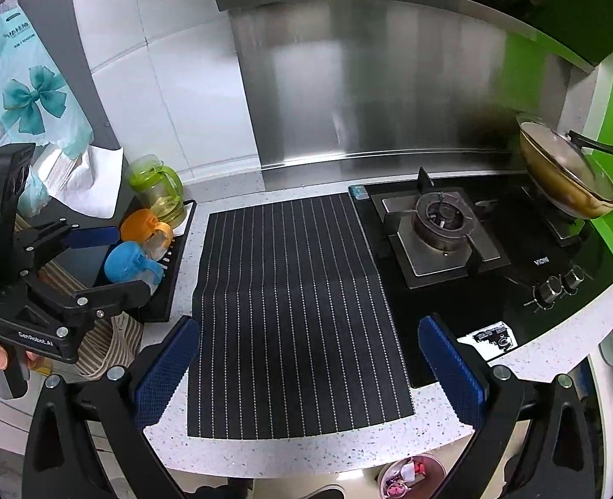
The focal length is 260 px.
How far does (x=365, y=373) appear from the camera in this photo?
0.312m

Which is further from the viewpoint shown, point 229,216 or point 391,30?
point 229,216

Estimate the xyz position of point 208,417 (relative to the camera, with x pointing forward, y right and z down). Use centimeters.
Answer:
(28.5, -13.0, 22.5)

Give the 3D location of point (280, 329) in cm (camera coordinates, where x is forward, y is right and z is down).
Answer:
(36.4, -3.8, 11.4)

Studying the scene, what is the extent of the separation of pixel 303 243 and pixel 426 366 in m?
0.286

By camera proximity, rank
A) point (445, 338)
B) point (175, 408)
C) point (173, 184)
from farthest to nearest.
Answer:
1. point (173, 184)
2. point (175, 408)
3. point (445, 338)

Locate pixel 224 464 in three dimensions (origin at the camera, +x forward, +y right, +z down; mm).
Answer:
(242, -105, 276)

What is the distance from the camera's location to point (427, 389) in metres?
0.286

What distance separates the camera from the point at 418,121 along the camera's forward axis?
46.1cm

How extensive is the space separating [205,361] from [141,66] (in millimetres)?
520

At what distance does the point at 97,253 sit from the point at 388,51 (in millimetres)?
624

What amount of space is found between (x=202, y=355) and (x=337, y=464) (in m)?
0.241

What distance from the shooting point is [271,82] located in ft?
1.334

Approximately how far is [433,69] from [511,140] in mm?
301

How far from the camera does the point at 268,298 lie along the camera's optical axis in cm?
39.6

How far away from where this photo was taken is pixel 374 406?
0.929 feet

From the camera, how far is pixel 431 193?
45.2cm

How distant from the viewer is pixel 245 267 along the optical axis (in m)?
0.439

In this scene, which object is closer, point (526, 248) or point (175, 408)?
point (175, 408)

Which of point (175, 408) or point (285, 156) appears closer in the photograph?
point (175, 408)

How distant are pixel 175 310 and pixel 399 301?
360mm

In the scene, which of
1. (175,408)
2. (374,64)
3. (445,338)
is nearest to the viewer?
(445,338)

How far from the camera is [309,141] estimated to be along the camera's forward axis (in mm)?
502
